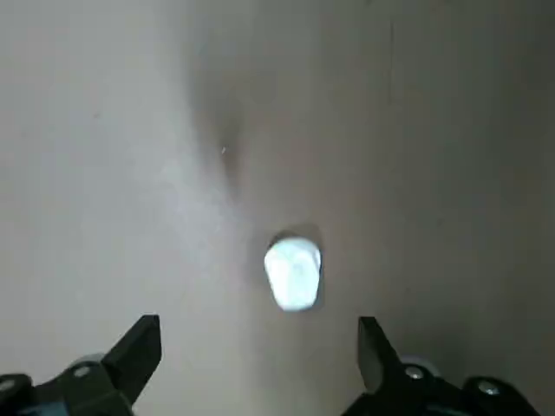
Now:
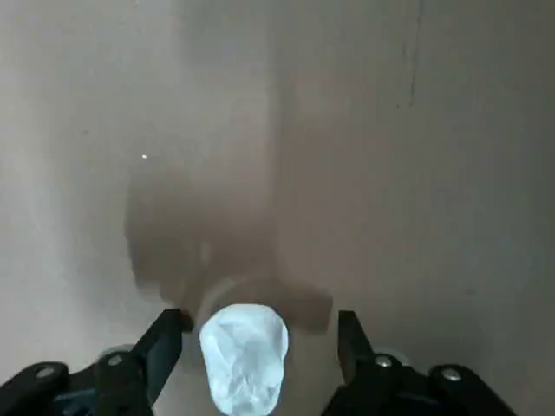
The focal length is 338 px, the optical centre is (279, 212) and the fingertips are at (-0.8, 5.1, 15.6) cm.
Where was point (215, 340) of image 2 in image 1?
[276, 261]
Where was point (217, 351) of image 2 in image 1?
[277, 268]
